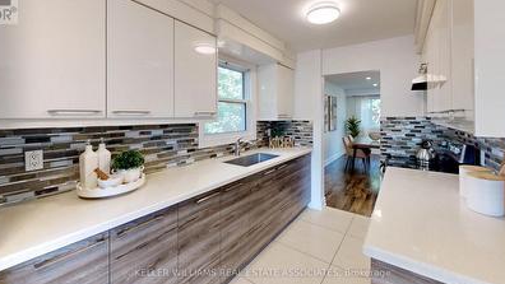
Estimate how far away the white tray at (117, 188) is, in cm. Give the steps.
Opposite edges: (76, 194), (145, 182)
True size ≈ 39.9 cm
Size in pixels = sqrt((145 - 76)^2 + (194 - 182)^2) = 70 px
Focal length ≈ 210 px
Depth = focal length * true size / size in pixels = 210 * 39.9 / 70 = 119.7 cm
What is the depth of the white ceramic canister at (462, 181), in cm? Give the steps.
Opposite edges: (460, 196), (489, 168)
True size ≈ 23.5 cm
Size in pixels = sqrt((489 - 460)^2 + (196 - 168)^2) = 40 px
Depth = focal length * true size / size in pixels = 210 * 23.5 / 40 = 123.4 cm
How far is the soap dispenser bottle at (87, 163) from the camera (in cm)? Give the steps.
Opposite edges: (88, 142), (88, 188)
True size ≈ 27.3 cm
Size in pixels = 188 - 142 = 46 px
Depth = focal length * true size / size in pixels = 210 * 27.3 / 46 = 124.6 cm
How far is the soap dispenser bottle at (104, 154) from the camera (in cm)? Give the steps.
Opposite edges: (102, 138), (104, 173)
True size ≈ 21.9 cm
Size in pixels = sqrt((104 - 102)^2 + (173 - 138)^2) = 35 px
Depth = focal length * true size / size in pixels = 210 * 21.9 / 35 = 131.4 cm
